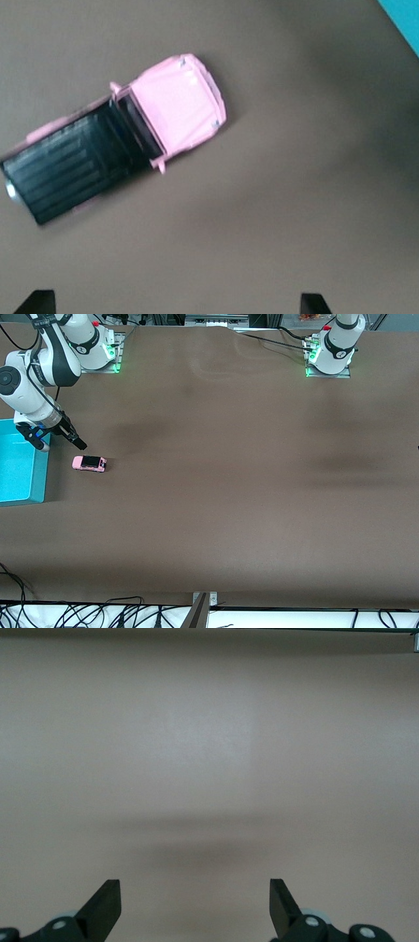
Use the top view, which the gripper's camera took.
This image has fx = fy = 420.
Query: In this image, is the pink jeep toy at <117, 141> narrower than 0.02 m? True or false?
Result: false
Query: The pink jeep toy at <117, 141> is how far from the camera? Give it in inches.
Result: 9.0 in
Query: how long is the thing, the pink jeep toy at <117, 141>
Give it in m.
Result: 0.131 m
